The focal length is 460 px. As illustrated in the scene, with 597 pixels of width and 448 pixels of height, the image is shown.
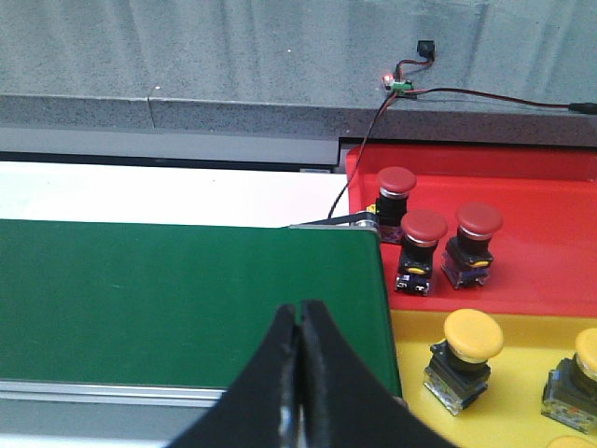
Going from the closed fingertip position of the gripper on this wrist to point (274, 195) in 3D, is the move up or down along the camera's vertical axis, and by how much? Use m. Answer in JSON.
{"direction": "up", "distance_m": 0.053}

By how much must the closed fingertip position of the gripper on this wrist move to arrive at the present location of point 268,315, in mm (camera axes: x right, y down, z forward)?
(-22, 40, 207)

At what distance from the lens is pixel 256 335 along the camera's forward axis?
31.1 centimetres

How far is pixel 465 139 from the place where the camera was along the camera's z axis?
1.734 feet

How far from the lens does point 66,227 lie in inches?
15.34

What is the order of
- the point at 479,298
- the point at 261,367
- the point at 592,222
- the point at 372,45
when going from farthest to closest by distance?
1. the point at 372,45
2. the point at 592,222
3. the point at 479,298
4. the point at 261,367

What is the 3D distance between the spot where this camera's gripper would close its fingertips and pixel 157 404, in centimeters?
21.2

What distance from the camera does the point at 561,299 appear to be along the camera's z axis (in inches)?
16.54

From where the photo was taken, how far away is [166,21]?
72.4cm

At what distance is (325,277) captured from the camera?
351 mm

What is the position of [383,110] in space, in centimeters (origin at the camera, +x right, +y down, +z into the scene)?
(9.8, -11.4, 51.1)

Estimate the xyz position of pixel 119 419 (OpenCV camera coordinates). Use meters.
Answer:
(-0.116, 0.136, 0.307)

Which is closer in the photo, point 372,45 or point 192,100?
point 192,100

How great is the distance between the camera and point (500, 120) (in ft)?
1.670

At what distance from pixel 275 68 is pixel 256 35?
128 millimetres

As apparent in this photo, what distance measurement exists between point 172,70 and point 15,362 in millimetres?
397

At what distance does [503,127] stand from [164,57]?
1.411 feet

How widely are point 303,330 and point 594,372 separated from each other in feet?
0.930

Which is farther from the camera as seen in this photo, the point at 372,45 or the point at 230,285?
the point at 372,45

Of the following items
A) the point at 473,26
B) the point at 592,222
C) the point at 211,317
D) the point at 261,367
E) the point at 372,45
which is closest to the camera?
the point at 261,367

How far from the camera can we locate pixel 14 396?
0.290 metres

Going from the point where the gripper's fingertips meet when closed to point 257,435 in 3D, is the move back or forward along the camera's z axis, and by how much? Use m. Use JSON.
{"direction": "back", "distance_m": 0.054}

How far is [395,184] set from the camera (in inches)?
17.00

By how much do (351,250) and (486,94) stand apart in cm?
28.3

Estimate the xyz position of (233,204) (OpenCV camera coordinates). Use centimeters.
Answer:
(-7.1, -1.0, 52.8)

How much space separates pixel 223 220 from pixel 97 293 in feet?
0.624

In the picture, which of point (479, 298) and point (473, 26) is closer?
point (479, 298)
